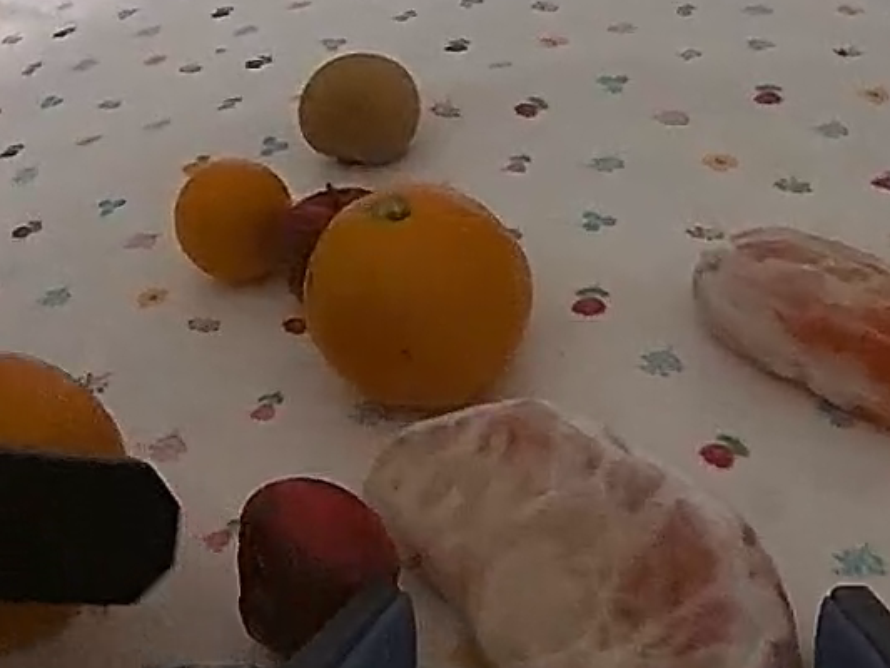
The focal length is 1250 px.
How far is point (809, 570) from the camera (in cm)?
18.3
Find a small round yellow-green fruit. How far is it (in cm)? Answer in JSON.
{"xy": [363, 106], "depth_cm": 27.8}
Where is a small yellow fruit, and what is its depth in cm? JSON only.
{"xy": [232, 204], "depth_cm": 24.5}
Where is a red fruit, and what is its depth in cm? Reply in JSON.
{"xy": [316, 543], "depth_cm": 15.0}
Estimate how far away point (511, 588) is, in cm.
16.8
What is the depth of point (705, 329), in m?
0.231
